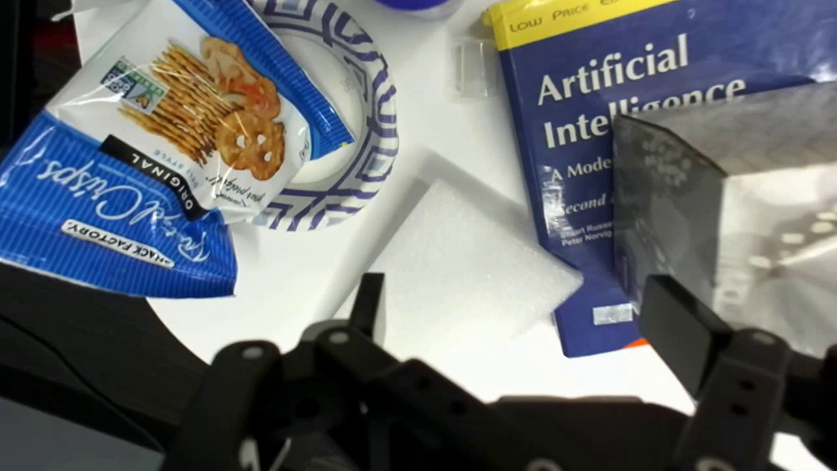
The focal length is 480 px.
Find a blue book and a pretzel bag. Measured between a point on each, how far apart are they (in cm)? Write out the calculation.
Blue book: pixel (605, 57), depth ≈ 26.1 cm
Pretzel bag: pixel (184, 126), depth ≈ 26.5 cm
Offset across the image ≈ 23.4 cm
Depth offset = 26.5 − 26.1 = 0.4 cm
Total distance = √(offset across the image² + depth offset²) = √(23.4² + 0.4²) = 23.4 cm
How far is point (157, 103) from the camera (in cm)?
25.3
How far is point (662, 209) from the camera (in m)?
0.212
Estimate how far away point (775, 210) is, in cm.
15.4
